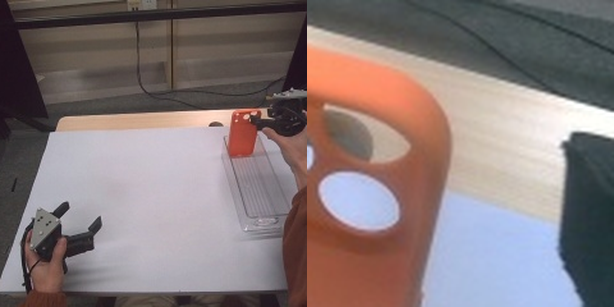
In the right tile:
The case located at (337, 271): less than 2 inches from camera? no
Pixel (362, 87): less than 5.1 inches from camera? yes
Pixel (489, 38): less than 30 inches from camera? no
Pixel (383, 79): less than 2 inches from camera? no
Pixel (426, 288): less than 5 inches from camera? no
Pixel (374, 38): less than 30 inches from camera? no
